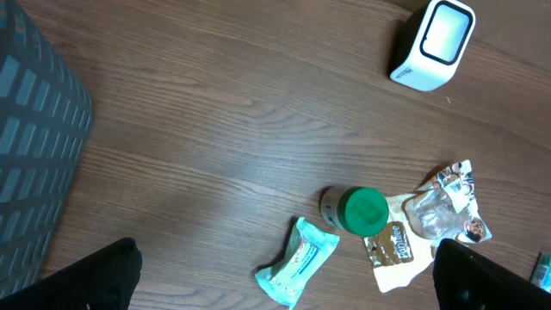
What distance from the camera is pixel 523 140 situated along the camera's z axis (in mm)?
559

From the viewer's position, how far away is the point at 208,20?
42.4 centimetres

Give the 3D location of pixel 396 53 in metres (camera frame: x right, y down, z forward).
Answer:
(0.210, -0.179, 0.489)

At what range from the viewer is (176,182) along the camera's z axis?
1.296 feet

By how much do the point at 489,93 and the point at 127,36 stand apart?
65.2cm

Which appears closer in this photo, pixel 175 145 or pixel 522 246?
pixel 175 145

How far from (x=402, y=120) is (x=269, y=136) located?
24.4cm

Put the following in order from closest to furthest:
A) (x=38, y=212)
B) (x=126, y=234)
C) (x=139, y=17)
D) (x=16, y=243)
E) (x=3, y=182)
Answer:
(x=3, y=182) → (x=16, y=243) → (x=38, y=212) → (x=126, y=234) → (x=139, y=17)

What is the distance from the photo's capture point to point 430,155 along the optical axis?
0.502 m

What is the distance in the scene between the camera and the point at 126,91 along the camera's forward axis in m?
0.388

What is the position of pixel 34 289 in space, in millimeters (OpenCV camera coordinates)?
(-54, 30, 62)

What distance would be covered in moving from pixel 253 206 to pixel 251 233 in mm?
41

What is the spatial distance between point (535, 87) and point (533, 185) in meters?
0.205

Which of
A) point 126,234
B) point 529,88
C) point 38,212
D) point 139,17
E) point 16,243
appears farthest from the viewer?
point 529,88

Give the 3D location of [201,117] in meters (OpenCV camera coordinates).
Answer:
(-0.110, -0.056, 0.410)

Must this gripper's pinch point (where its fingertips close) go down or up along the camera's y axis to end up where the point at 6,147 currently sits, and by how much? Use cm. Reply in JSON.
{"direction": "up", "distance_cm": 4.0}

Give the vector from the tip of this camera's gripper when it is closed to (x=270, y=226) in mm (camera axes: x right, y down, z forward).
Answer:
(-8, 73, 327)

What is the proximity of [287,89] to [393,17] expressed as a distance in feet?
0.818

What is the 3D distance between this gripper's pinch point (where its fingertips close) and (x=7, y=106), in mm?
225

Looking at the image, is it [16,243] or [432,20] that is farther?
[432,20]

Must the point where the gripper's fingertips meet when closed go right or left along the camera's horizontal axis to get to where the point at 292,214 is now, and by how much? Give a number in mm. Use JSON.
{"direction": "right", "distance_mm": 25}

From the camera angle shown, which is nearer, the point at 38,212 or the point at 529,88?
the point at 38,212

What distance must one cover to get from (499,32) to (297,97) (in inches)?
18.32

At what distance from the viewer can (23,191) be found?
24.9cm

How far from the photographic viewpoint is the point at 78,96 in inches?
12.17

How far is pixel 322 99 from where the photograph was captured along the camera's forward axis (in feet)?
1.507

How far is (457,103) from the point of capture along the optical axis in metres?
0.526
